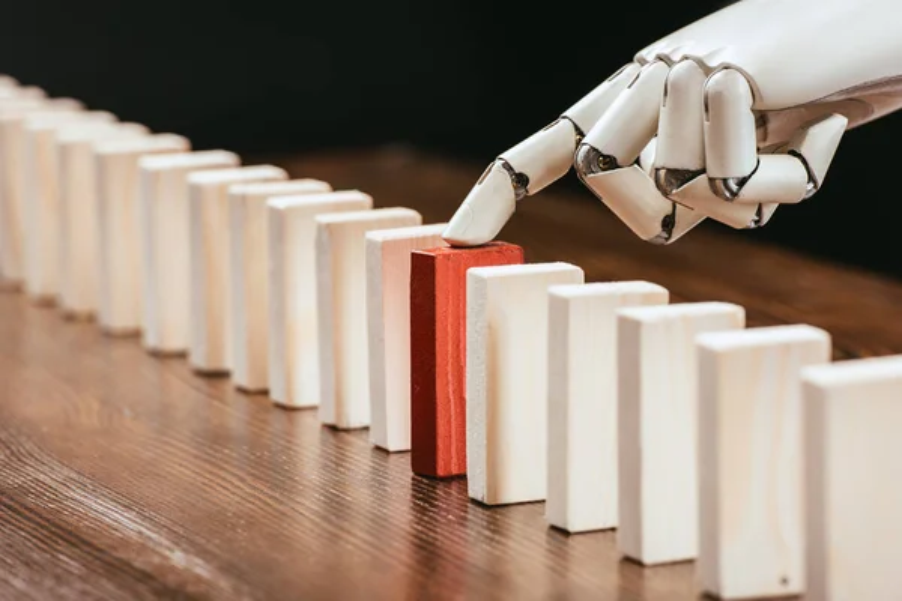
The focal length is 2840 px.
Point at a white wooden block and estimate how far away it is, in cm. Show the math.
Position in the image: (662, 425)
Endpoints: (650, 564), (671, 305)
Size in the image = √((671 − 650)² + (564 − 305)²) = 260 px
Real size ≈ 7.5 cm
Distance from the camera = focal length × real size ÷ size in the image = 2840 × 7.5 ÷ 260 = 81.9 cm
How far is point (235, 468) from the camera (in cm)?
92.8
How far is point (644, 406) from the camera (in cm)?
81.7
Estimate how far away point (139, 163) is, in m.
1.129
